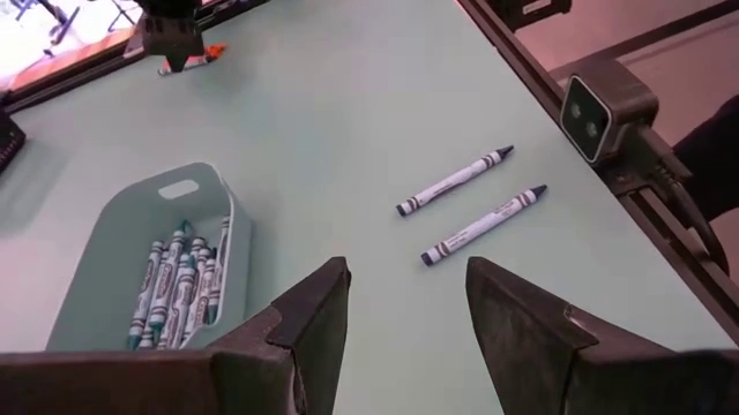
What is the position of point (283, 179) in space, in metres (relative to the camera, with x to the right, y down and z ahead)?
(-0.079, -0.028, 0.330)

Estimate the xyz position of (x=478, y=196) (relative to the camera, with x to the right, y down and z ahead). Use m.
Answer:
(0.074, -0.010, 0.262)

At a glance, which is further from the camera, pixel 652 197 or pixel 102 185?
pixel 102 185

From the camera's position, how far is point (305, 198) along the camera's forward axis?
308mm

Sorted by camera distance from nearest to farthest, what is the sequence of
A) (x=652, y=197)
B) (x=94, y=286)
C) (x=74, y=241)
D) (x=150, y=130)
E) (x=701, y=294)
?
(x=701, y=294)
(x=652, y=197)
(x=94, y=286)
(x=74, y=241)
(x=150, y=130)

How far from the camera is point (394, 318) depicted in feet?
0.74

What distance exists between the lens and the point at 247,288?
270 mm

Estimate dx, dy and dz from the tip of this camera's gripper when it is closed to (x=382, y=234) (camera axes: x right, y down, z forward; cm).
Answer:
(-0.3, -0.2, 15.6)

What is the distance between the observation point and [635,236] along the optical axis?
21.3 cm

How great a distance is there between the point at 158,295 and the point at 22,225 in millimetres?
277

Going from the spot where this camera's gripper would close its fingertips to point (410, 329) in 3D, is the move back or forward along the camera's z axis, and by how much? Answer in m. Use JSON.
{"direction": "forward", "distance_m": 0.110}

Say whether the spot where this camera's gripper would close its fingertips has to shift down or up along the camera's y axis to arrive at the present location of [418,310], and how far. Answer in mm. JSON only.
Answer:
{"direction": "down", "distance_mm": 41}

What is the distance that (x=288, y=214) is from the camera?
0.30 metres

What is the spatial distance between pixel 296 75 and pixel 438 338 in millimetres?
328

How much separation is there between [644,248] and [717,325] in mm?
47

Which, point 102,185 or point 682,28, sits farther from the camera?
point 682,28

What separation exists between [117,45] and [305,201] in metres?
0.50

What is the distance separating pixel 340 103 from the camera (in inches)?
14.48

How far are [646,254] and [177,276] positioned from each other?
312 millimetres

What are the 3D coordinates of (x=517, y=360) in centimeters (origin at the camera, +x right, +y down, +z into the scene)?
(3.0, 3.1, 7.6)

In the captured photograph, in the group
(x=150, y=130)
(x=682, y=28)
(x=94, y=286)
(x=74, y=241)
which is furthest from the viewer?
(x=682, y=28)

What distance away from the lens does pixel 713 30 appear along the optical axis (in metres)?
1.46

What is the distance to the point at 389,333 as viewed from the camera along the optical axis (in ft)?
0.73

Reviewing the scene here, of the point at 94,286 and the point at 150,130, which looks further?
the point at 150,130

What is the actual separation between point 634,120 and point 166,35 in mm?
405

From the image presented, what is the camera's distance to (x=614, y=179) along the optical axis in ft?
0.76

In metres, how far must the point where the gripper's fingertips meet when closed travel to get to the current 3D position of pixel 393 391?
0.12
